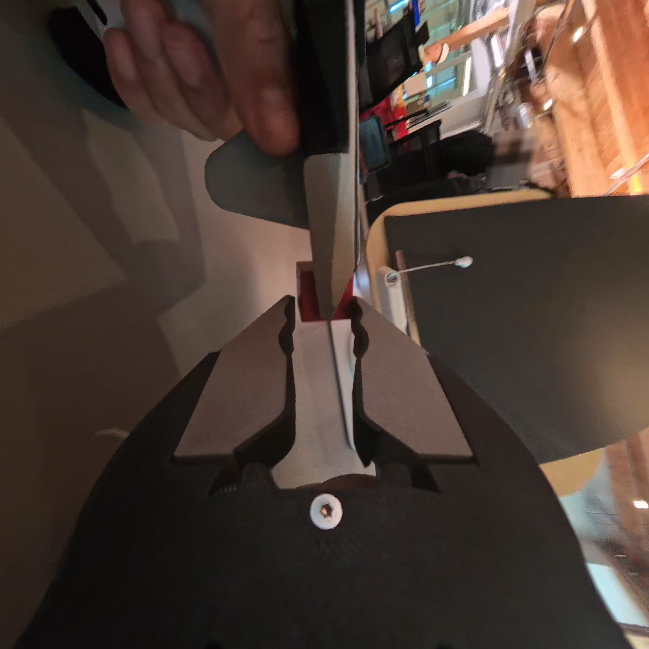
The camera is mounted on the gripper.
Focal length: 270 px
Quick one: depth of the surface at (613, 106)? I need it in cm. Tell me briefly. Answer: Seen from the camera, the surface at (613, 106) lies at a depth of 312.0 centimeters.
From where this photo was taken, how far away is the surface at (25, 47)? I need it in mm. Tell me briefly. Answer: The surface at (25, 47) sits 103 millimeters from the camera.
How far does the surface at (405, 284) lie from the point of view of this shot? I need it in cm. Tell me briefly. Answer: Along the camera's viewing axis, the surface at (405, 284) is 27.1 centimeters out.
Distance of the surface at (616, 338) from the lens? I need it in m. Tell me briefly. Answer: From the viewpoint of this photo, the surface at (616, 338) is 0.322 meters away.
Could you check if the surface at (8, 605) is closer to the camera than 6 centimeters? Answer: no
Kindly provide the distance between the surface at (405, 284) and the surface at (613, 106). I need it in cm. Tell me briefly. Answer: From the surface at (405, 284) to the surface at (613, 106) it is 495.9 centimeters.
